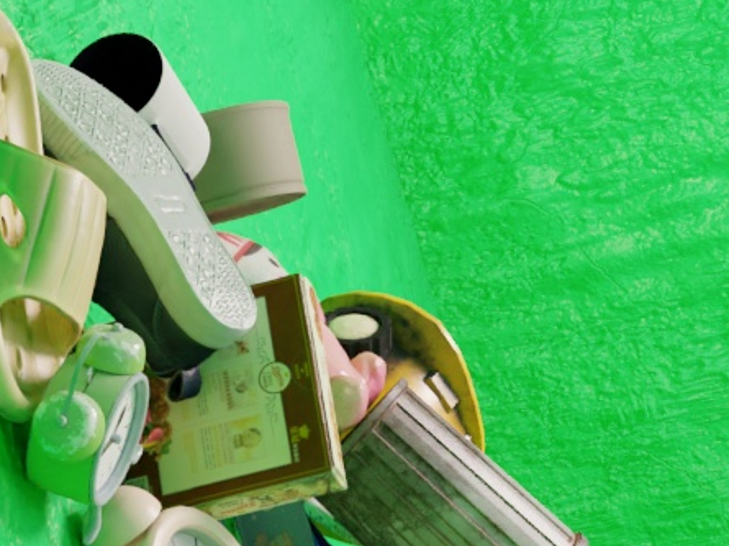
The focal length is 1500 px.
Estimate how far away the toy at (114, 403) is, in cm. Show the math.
Opposite edges: (94, 326), (110, 498)
Physical size across the view ≈ 10.8 cm
Size in the image = √((110 - 94)² + (498 - 326)²) = 173 px
Depth = focal length · physical size / size in the image = 1500 · 10.8 / 173 = 93.6 cm
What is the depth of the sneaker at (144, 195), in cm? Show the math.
Opposite edges: (33, 59), (200, 364)
Physical size across the view ≈ 22.4 cm
Size in the image = √((200 - 33)² + (364 - 59)²) = 348 px
Depth = focal length · physical size / size in the image = 1500 · 22.4 / 348 = 96.6 cm
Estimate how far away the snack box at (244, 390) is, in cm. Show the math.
Opposite edges: (252, 285), (252, 513)
Physical size across the view ≈ 15.0 cm
Size in the image = 513 - 285 = 228 px
Depth = focal length · physical size / size in the image = 1500 · 15.0 / 228 = 98.7 cm
